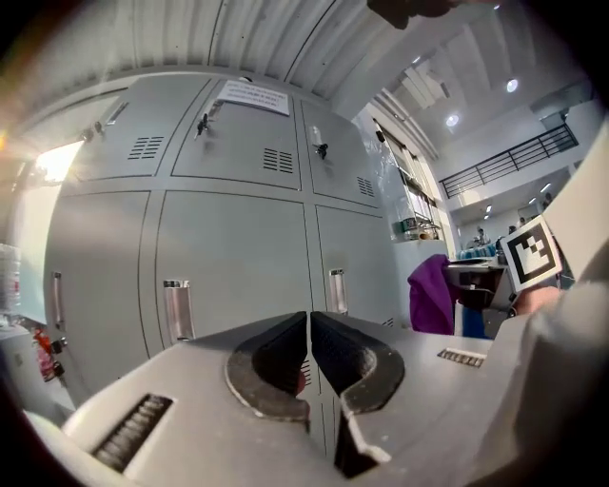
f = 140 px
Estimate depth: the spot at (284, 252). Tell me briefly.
The spot at (284, 252) is at a depth of 25.7 centimeters.
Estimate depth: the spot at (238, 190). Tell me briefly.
The spot at (238, 190) is at a depth of 23.9 centimeters.
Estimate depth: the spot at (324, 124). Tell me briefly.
The spot at (324, 124) is at a depth of 41.4 centimeters.
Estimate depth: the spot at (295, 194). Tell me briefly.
The spot at (295, 194) is at a depth of 29.5 centimeters.
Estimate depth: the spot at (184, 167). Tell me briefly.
The spot at (184, 167) is at a depth of 19.7 centimeters.
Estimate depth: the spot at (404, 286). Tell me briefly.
The spot at (404, 286) is at a depth of 41.1 centimeters.
